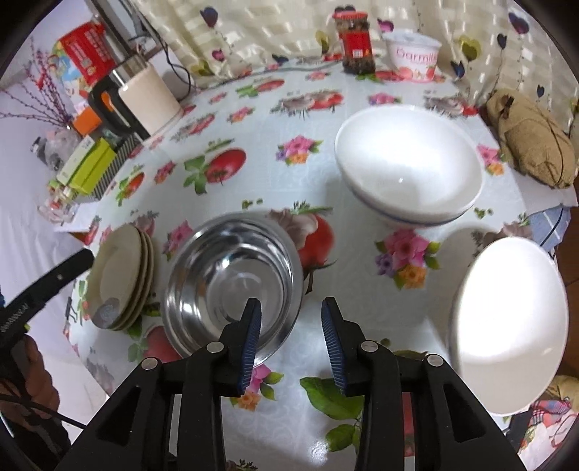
How far is the spot at (135, 315) from the spot at (206, 338)? (in cm) Format: JSON
Answer: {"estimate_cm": 11.2}
the spot at (198, 265) vs the spot at (438, 283), which is further away
Format: JSON
Answer: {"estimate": "spot at (198, 265)"}
How far from the spot at (415, 180) is the spot at (423, 304)? (in cm) Format: JSON
Answer: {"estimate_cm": 10.3}
If I'm looking through this camera, how far away is the spot at (167, 357)? (in cm) Format: JSON
Answer: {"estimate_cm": 18.6}
Which of the two, the spot at (206, 338) or the spot at (423, 304), is further from the camera? Format: JSON
Answer: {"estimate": "spot at (206, 338)"}
how far away is the spot at (135, 315) from the camera in this shot
(in cm) Format: JSON
Answer: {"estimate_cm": 20.5}
the spot at (415, 180) further than 40 cm from cam
Format: JSON
Answer: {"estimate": false}
